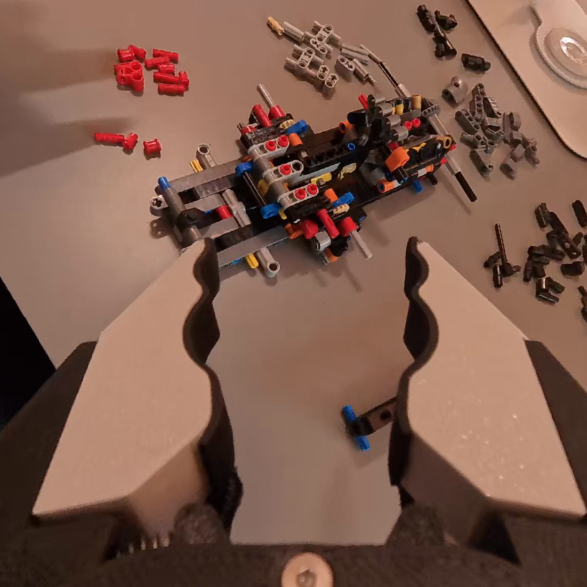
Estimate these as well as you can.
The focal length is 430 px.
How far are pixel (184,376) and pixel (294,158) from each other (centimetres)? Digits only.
19.6

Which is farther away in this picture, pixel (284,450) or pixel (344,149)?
pixel (344,149)

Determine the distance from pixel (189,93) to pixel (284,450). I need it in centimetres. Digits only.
22.4

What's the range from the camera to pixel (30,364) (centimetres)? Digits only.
27.1

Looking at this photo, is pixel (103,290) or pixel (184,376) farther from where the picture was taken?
pixel (103,290)

